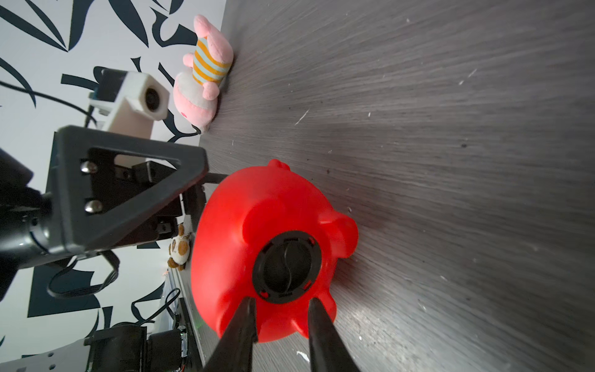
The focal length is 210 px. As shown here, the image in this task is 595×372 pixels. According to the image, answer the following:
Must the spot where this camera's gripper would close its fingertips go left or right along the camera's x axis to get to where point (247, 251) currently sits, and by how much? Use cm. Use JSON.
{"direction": "left", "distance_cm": 2.0}

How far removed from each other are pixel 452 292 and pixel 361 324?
6.3 centimetres

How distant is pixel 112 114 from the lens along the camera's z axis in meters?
0.17

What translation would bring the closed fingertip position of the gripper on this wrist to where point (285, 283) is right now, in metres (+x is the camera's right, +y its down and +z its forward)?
(-0.003, -0.006, 0.009)

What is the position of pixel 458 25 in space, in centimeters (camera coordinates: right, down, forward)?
(9.7, -8.7, 12.0)

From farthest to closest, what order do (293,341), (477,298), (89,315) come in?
(89,315), (293,341), (477,298)

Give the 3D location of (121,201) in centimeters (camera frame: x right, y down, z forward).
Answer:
(-10.8, 0.9, 13.3)

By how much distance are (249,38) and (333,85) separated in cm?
28.0

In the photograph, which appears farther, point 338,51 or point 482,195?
point 338,51

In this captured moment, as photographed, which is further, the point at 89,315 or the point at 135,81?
the point at 89,315

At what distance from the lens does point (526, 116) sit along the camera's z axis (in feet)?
0.31

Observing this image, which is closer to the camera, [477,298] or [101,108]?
[477,298]

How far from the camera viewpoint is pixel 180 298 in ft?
1.62

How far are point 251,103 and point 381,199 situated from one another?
278 millimetres

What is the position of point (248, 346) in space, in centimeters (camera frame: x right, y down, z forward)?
(-1.5, 5.3, 7.4)

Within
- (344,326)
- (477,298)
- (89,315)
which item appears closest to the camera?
(477,298)

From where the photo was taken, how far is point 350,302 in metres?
0.15

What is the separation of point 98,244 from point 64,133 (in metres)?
0.06

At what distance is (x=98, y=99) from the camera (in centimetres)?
17.4

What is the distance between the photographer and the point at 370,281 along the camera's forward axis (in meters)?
0.14

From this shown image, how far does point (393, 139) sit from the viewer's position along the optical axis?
14.2 centimetres

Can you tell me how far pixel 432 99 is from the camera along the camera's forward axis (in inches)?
4.96

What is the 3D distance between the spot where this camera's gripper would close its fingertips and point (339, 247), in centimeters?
3.9

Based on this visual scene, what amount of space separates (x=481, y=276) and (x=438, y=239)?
0.074ft

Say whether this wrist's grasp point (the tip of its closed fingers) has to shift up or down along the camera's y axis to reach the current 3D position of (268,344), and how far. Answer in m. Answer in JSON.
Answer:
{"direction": "down", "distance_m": 0.107}

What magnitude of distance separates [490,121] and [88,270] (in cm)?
82.0

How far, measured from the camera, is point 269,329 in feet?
0.34
